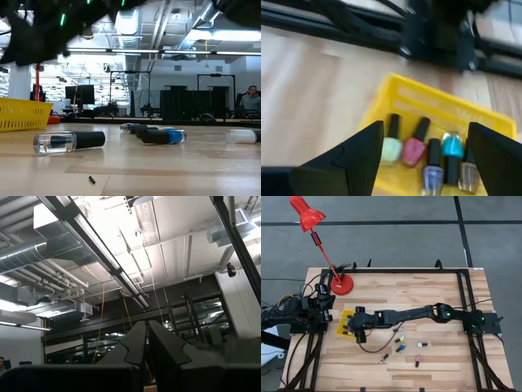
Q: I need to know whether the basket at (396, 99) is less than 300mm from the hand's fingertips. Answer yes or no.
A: yes
